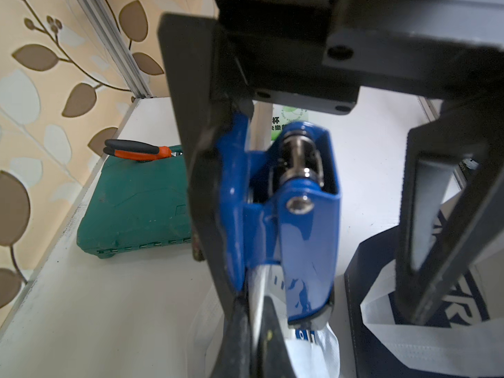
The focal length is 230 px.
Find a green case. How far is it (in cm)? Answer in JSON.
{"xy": [135, 216], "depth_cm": 36.6}
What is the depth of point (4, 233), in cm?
38.1
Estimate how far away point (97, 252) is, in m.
0.37
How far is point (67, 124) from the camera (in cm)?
48.9
